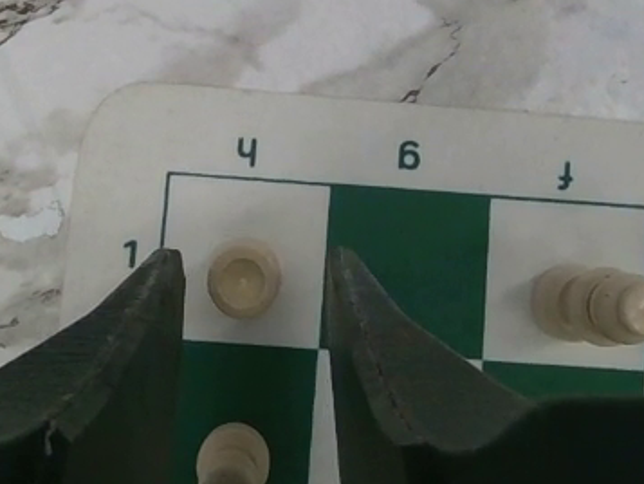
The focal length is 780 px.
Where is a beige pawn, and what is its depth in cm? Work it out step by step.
Location: (235, 452)
Opposite edges: (197, 472), (267, 472)
Size in pixels = 267 - 197 = 70 px
Physical size ≈ 1.5 cm
Distance from the camera = focal length · physical size / size in pixels = 780 · 1.5 / 70 = 16.7 cm
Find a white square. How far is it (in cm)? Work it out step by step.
Location: (224, 212)
Opposite edges: (237, 341), (249, 181)
Size in pixels = √((249 - 237)² + (341 - 181)²) = 160 px
Physical size ≈ 3.6 cm
Distance from the camera = focal length · physical size / size in pixels = 780 · 3.6 / 160 = 17.6 cm
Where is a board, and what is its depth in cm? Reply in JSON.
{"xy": [468, 195], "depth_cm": 18.1}
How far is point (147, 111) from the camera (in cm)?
18.3
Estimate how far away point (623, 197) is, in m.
0.181
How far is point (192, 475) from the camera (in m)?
0.171
